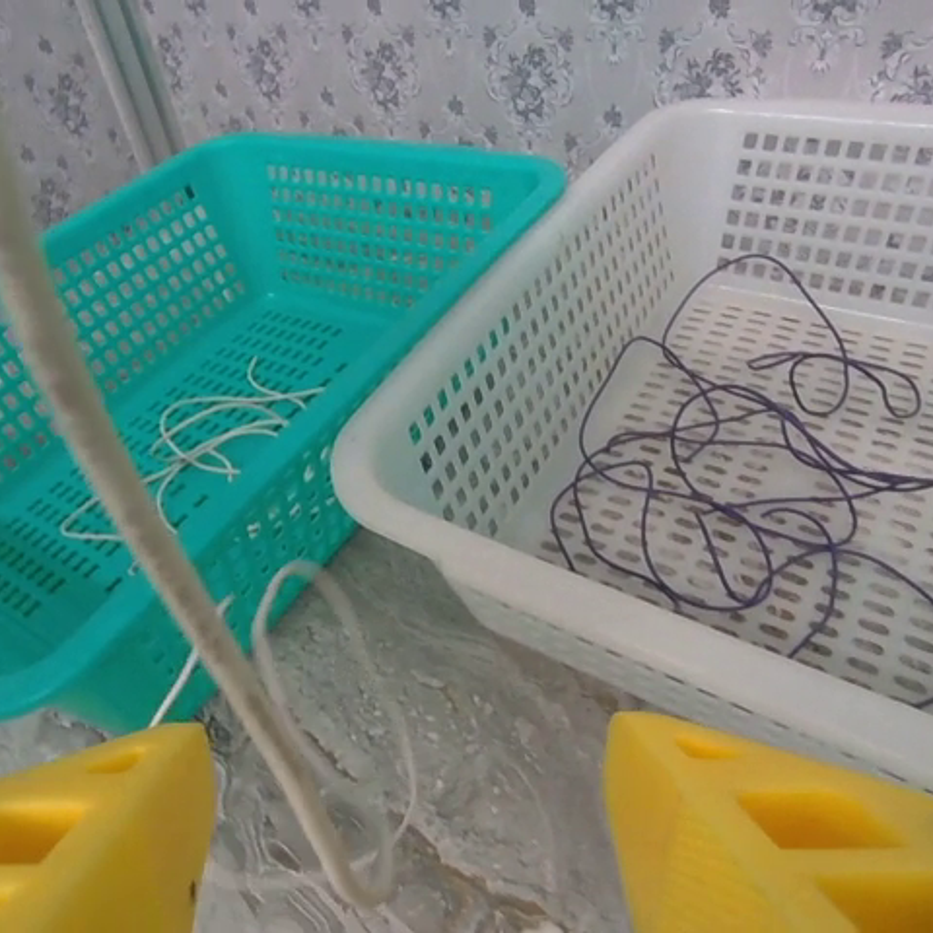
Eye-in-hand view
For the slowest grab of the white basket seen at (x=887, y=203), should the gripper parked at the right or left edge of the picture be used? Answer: left
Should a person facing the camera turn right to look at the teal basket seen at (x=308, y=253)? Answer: yes
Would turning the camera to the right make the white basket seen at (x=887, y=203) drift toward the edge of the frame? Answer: no
